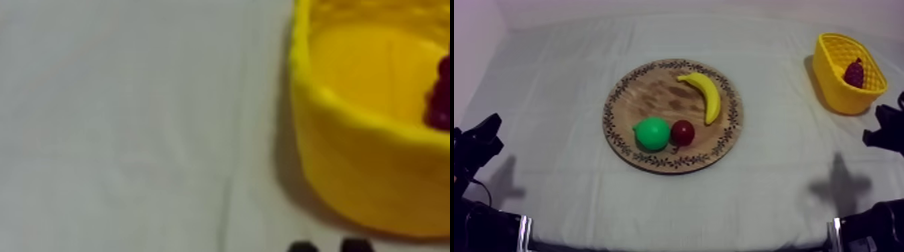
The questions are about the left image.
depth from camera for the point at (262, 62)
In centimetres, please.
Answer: 44.8
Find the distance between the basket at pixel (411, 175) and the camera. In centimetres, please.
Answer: 28.9
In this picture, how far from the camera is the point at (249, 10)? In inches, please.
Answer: 19.2
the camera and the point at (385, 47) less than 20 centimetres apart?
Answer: No
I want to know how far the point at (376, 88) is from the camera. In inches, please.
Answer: 17.0
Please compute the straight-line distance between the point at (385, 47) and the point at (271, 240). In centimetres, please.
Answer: 20.6
